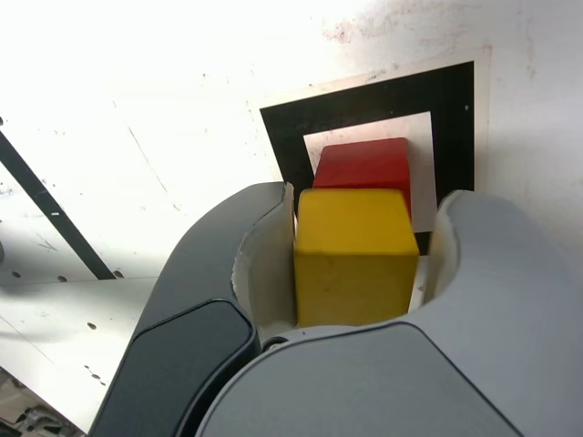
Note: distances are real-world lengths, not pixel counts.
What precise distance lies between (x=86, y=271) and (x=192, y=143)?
174 millimetres

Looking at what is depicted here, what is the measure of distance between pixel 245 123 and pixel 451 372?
157 mm

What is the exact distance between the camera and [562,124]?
15.3 centimetres

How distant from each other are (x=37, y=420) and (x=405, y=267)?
343.7cm

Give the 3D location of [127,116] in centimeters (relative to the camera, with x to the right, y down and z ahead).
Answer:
(-9.0, -5.7, 19.7)

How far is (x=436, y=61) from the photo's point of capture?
5.87 inches

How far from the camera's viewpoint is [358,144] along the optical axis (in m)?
0.176

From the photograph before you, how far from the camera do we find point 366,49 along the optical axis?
15.2 centimetres

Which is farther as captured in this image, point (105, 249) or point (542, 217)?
point (105, 249)

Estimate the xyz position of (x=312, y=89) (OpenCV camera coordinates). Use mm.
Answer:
(11, -61, 167)

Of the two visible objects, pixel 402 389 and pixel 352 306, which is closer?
pixel 402 389

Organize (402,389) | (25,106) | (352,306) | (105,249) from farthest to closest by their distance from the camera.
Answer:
(105,249) > (25,106) > (352,306) > (402,389)

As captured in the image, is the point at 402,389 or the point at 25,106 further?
the point at 25,106

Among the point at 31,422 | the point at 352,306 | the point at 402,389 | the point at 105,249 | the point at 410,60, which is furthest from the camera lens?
the point at 31,422

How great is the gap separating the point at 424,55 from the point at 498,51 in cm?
2.9

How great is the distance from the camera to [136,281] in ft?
0.948

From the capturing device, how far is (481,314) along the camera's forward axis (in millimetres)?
63

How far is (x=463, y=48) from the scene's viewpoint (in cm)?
14.4

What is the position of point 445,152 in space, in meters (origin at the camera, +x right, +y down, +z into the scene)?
(0.076, -0.032, 0.172)

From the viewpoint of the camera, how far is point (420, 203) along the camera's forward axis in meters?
0.192

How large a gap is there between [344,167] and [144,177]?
5.13 inches

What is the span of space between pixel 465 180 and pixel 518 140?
2.9 cm

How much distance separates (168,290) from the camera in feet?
0.262
